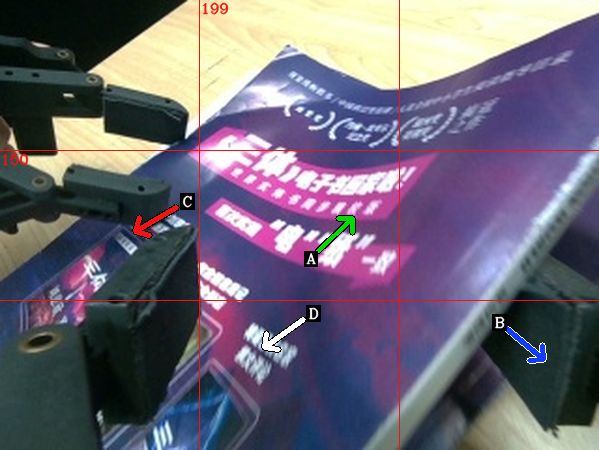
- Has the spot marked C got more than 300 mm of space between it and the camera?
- no
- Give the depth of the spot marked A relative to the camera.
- ~142 mm
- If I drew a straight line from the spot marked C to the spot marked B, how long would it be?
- ~162 mm
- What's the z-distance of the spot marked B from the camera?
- ~70 mm
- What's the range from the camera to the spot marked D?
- ~128 mm
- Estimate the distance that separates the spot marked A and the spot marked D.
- ~52 mm
